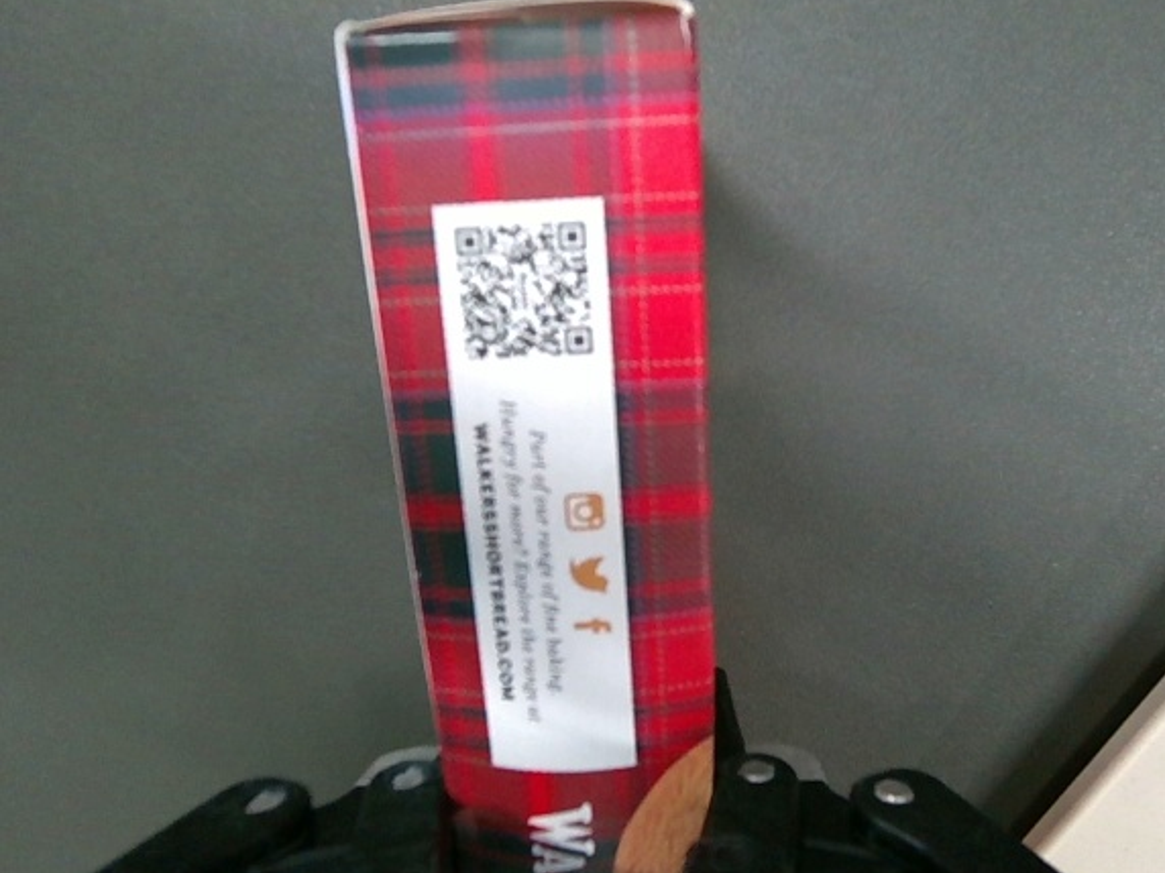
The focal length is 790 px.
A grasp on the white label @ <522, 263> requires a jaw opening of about 2cm.
